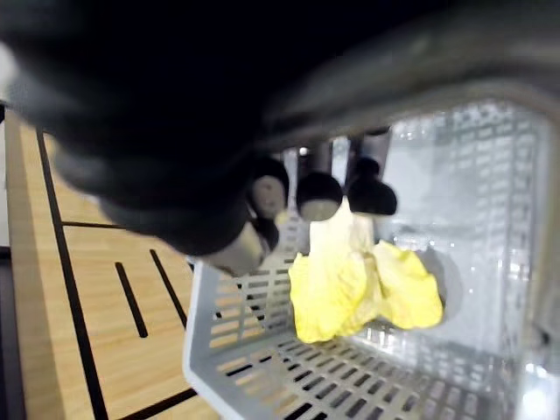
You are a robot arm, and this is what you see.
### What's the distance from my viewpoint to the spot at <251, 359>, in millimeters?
Around 284 millimeters.

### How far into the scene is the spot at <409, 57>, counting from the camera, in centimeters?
Around 4.4 centimeters.

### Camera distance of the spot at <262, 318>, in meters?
Around 0.324 meters.

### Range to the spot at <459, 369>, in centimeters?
Around 24.2 centimeters.

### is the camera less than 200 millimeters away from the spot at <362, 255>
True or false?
False.

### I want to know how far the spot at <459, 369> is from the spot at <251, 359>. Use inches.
Around 7.9 inches.

